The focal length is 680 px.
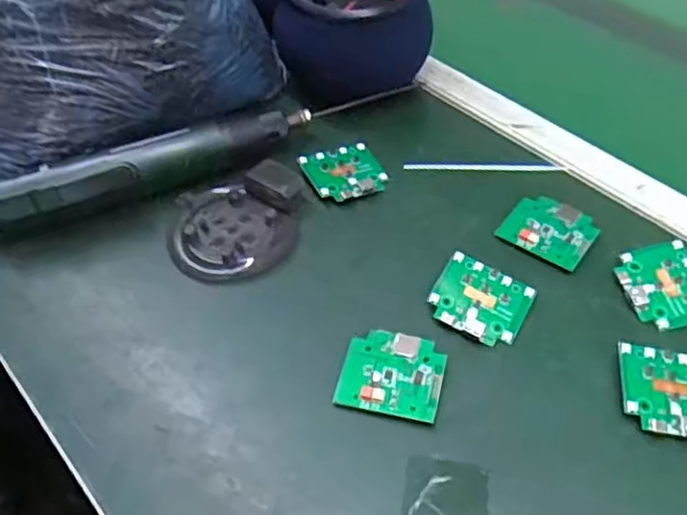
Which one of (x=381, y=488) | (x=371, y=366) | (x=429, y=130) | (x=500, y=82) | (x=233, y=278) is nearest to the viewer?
(x=381, y=488)

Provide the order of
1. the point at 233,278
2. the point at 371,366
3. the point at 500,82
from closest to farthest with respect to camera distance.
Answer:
1. the point at 371,366
2. the point at 233,278
3. the point at 500,82

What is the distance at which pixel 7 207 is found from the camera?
49.3cm

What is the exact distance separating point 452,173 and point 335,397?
0.225m

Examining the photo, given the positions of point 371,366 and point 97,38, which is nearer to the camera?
point 371,366

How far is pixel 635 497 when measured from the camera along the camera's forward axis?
36.0 cm

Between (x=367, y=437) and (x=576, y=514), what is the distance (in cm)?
11.7

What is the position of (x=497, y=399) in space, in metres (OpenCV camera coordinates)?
(0.091, 0.083, 0.398)

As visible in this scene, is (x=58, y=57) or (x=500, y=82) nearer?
(x=58, y=57)

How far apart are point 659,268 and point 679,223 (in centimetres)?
6.6

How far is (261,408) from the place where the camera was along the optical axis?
400mm

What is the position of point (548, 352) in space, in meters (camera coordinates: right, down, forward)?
(0.128, 0.059, 0.419)

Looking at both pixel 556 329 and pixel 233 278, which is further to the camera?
pixel 233 278

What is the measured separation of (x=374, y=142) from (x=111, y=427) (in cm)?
29.2

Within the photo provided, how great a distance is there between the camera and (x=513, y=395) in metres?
0.400

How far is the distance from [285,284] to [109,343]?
0.119 metres

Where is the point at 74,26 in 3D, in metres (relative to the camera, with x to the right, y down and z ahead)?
(-0.191, -0.164, 0.486)

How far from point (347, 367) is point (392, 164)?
0.644 feet

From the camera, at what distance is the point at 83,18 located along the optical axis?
0.486 meters

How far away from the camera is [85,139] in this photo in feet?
1.724

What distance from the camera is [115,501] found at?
0.374 metres

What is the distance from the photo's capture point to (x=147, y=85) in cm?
51.3

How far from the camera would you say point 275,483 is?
372 millimetres
